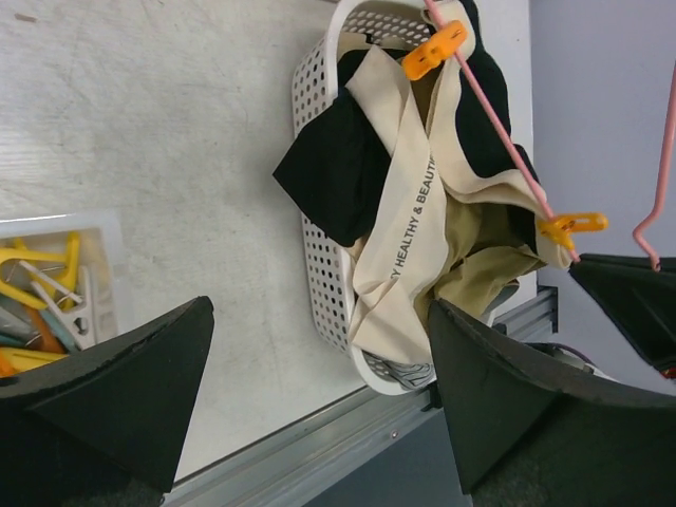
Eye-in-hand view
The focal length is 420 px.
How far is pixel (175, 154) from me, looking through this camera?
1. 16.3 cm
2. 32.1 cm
2. 32.1 cm

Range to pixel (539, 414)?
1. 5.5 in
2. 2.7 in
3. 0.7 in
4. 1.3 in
2. 2.7 in

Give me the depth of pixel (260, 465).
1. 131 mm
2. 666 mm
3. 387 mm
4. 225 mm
3. 387 mm

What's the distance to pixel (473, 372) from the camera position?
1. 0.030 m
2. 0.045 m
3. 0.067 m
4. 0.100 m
4. 0.100 m

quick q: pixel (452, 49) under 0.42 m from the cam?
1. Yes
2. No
1. Yes

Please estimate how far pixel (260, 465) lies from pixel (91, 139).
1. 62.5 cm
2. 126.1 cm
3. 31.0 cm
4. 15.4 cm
3. 31.0 cm

